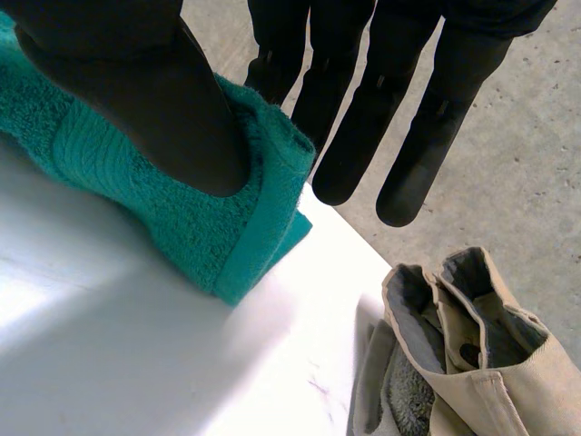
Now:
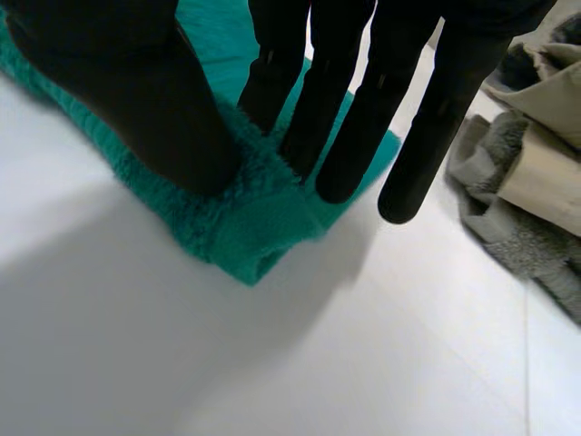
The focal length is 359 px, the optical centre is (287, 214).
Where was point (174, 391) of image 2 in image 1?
out of view
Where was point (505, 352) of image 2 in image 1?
out of view
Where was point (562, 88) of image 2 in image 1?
[465, 390]
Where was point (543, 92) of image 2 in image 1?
[447, 382]
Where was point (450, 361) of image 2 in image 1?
out of view
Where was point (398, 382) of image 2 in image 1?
out of view
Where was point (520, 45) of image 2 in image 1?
[418, 267]
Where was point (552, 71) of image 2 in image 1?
[449, 314]
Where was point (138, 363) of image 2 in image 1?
out of view
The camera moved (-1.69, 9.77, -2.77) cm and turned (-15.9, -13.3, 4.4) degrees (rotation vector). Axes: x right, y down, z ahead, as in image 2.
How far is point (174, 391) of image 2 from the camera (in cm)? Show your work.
In image 1: out of view, so can't triangulate
Estimated depth ≈ 9.8 cm
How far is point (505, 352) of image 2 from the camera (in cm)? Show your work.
In image 1: out of view, so can't triangulate
Estimated depth ≈ 17.7 cm
